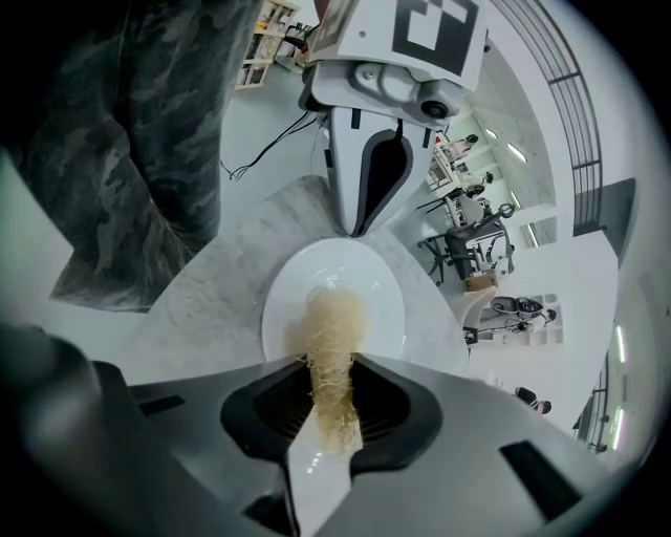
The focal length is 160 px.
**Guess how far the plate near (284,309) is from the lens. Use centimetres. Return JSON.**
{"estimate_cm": 11.1}

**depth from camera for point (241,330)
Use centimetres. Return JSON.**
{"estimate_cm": 9.7}

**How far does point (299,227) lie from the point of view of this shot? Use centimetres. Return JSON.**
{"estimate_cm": 13.7}

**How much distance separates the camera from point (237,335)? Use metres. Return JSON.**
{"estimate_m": 0.095}

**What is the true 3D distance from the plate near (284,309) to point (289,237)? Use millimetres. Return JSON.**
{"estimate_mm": 60}

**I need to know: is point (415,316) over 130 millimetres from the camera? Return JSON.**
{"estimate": true}

